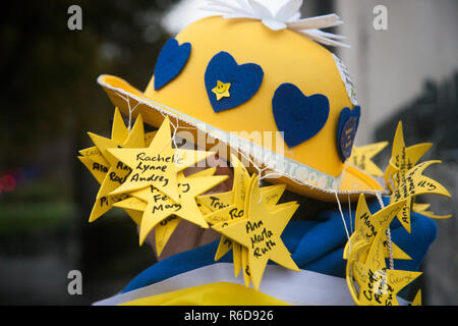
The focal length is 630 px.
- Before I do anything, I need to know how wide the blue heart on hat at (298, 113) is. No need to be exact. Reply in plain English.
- Maybe 0.06 metres.
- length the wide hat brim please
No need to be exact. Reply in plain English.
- 0.33 metres.
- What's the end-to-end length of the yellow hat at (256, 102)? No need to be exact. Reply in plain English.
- About 0.32 metres, I think.
